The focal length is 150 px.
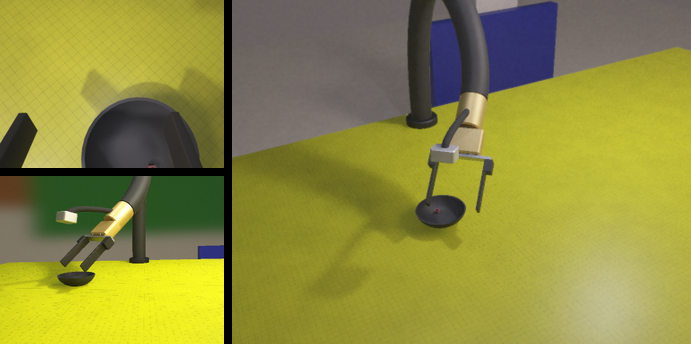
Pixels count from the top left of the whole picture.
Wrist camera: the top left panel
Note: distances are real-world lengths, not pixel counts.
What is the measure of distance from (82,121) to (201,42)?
0.167 metres

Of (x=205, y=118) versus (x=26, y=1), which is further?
(x=26, y=1)

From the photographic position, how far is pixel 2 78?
164mm

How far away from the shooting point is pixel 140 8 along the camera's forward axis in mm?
183

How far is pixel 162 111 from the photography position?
5.50 inches

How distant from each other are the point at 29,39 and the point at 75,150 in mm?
137

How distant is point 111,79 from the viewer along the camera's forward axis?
0.165 metres

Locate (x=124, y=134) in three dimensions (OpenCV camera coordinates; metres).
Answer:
(0.013, 0.052, 0.150)

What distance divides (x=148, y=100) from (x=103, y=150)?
67 millimetres

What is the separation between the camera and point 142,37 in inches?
6.92

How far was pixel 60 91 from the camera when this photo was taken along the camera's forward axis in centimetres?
16.2

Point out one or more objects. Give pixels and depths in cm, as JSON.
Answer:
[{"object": "bowl", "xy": [130, 136], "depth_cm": 15.0}]

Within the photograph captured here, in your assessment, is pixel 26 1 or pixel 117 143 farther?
pixel 26 1

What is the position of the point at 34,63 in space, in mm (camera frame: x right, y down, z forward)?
(-89, -24, 168)

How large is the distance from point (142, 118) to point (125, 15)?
125mm

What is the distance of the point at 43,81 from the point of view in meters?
0.164

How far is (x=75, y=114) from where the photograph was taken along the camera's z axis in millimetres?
157
